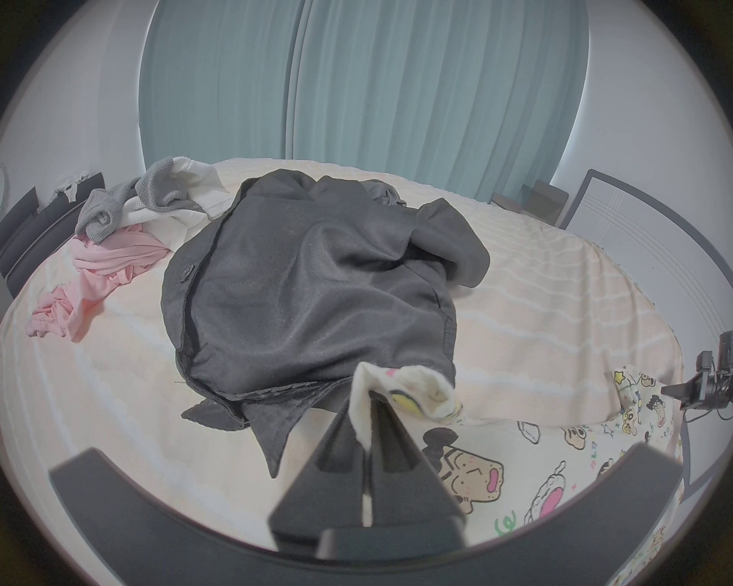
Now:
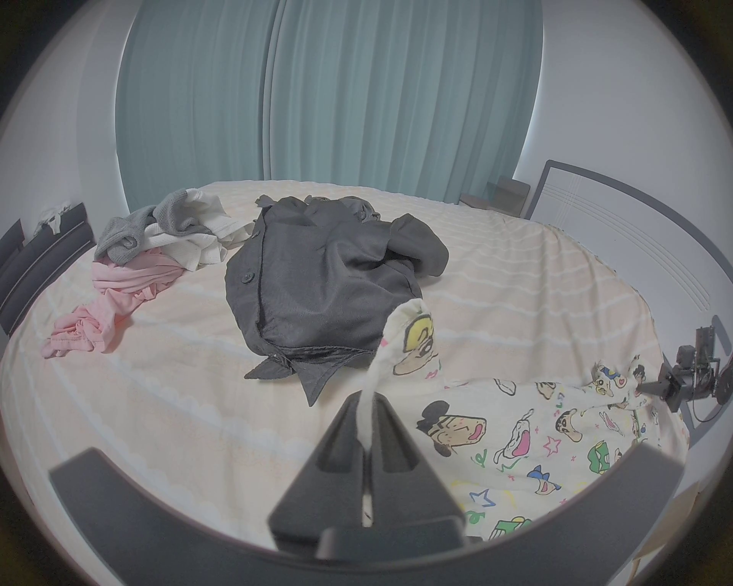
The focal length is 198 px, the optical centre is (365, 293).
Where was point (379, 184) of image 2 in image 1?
[407, 173]
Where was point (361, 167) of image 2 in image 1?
[389, 155]
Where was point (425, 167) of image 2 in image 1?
[458, 160]
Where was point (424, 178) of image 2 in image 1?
[456, 172]
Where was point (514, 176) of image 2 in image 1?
[552, 182]
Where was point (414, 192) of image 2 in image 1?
[444, 186]
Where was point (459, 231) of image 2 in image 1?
[494, 234]
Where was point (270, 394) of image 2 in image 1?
[221, 441]
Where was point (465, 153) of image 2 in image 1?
[503, 151]
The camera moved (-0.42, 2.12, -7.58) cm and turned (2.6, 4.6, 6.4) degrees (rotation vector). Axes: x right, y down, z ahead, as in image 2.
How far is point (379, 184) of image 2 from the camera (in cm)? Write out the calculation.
Match in image 1: (407, 173)
Lens distortion: too large to triangulate
Estimated depth ≈ 121.3 cm
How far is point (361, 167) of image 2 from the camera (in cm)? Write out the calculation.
Match in image 1: (389, 155)
Lens distortion: too large to triangulate
Estimated depth ≈ 114.0 cm
